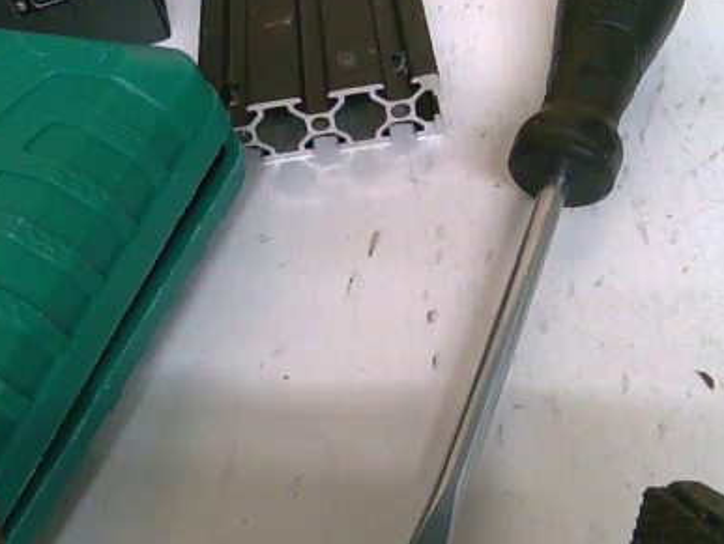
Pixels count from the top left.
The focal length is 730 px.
* **deeper object, the spot at <391, 141> vs the flathead screwdriver @ <530, 260>:** The spot at <391, 141>
* **the spot at <429, 442> z-depth:** 14.3 centimeters
* **the spot at <113, 387> distance from lens:** 14.3 centimeters
* **the spot at <526, 475> camera depth:** 13.7 centimeters
* **measured depth of the spot at <49, 161>:** 13.5 centimeters
* **the spot at <590, 141> z-depth:** 15.4 centimeters
* **the spot at <345, 300> camera range:** 16.2 centimeters
